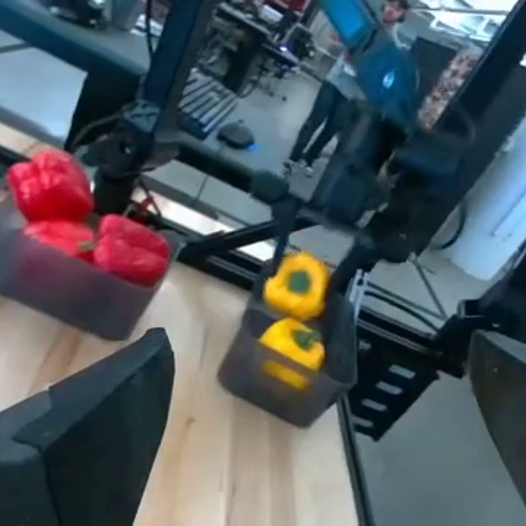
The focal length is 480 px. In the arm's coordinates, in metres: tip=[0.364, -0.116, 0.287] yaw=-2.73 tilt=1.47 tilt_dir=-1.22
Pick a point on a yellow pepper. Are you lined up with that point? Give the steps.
Yellow pepper: at (295, 287)
Spot straight below the gripper: below the picture
Error right in the picture: about 0.106 m
Error up in the picture: about 0.401 m
Picture right, in the arm's axes = (cos(yaw), sin(yaw)) = (cos(-2.73), sin(-2.73)) = (-0.916, -0.400)
Picture up, in the arm's axes = (-sin(yaw), cos(yaw)) = (0.400, -0.916)
Move = error right * picture right + error up * picture up = 0.106 * (-0.916, -0.400) + 0.401 * (0.400, -0.916) = (0.063, -0.410) m
Target = tip + move = (0.364, -0.116) + (0.063, -0.410) = (0.427, -0.526) m
Distance to move = sqrt(0.063^2 + (-0.410)^2) = 0.415 m
Lined up (within 0.02 m)? 0.415 >= 0.02, so no
